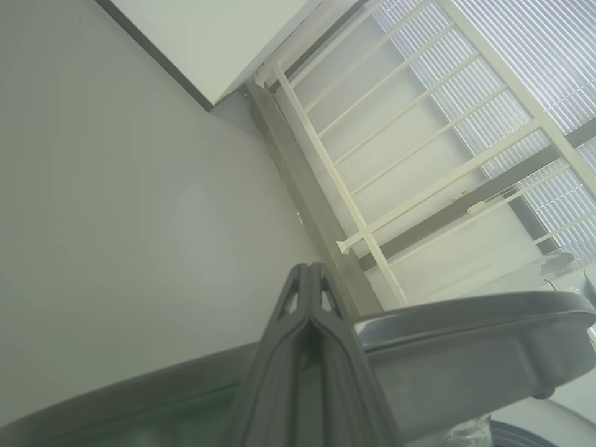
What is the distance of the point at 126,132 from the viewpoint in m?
1.004

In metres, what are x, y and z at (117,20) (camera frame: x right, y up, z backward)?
(-0.761, 0.860, -1.337)

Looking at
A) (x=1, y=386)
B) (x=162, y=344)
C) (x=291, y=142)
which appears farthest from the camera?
(x=291, y=142)

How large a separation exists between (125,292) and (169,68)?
3.607ft

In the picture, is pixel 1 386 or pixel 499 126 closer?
pixel 1 386

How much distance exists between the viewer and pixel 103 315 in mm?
641

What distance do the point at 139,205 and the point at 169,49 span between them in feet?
2.826

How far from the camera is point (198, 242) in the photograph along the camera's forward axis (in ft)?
3.135

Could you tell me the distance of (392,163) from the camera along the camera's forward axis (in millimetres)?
1395

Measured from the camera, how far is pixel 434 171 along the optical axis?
1.309 meters

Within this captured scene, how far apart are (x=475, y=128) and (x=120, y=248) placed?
4.509 feet

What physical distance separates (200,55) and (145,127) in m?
0.475

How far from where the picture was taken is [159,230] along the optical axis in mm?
877

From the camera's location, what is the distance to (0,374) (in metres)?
0.471

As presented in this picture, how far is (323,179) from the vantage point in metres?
1.640

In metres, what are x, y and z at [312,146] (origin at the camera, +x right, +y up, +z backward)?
(0.090, 0.418, -1.679)

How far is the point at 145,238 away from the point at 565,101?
64.71 inches

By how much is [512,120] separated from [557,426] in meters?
1.210

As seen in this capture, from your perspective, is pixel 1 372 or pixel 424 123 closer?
pixel 1 372

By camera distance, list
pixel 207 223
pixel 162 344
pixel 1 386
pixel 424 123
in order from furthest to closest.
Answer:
pixel 424 123 > pixel 207 223 > pixel 162 344 > pixel 1 386

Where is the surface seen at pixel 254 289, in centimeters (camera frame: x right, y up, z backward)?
(-13.8, -22.4, -101.4)

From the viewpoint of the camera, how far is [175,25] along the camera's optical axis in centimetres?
131.4

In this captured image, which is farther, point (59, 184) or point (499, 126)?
point (499, 126)
